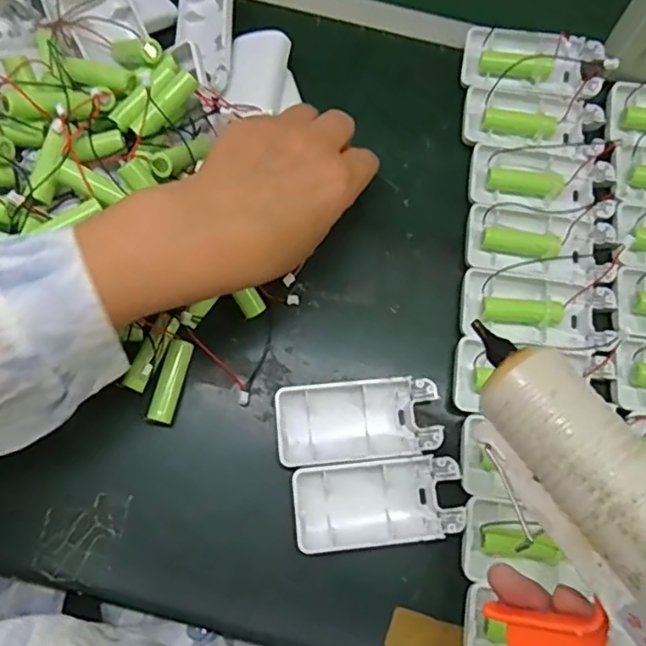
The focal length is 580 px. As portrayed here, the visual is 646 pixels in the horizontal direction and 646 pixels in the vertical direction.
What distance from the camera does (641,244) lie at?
0.38 metres

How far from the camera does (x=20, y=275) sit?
258mm

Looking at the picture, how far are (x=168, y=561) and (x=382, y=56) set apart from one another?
363 mm

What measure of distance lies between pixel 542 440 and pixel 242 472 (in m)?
0.19

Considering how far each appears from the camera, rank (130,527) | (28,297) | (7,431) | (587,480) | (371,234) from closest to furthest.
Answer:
(587,480) < (28,297) < (7,431) < (130,527) < (371,234)

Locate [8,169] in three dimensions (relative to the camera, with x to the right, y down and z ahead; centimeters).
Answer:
(-17.6, -8.5, 32.6)

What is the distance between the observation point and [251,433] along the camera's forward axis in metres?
0.35

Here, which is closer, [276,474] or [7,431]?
[7,431]

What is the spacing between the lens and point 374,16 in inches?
17.13

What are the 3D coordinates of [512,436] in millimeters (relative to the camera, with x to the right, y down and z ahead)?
(74, 44, 229)

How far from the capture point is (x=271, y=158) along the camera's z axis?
0.29 metres

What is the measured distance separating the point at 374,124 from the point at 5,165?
232 millimetres

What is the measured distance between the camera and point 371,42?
42.4cm

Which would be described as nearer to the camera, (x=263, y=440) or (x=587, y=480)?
(x=587, y=480)

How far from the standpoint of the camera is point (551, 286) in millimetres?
367

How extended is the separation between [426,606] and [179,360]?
0.20m

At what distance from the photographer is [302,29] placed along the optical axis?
423 mm

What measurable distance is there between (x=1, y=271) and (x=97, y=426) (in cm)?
12.3

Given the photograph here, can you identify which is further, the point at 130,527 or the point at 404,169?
the point at 404,169

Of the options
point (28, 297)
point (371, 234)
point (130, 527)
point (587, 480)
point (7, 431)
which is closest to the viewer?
point (587, 480)

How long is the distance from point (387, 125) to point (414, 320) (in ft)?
0.46

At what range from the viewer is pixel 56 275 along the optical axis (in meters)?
0.26

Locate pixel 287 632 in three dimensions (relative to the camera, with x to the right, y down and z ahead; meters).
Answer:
(-0.020, 0.174, 0.328)
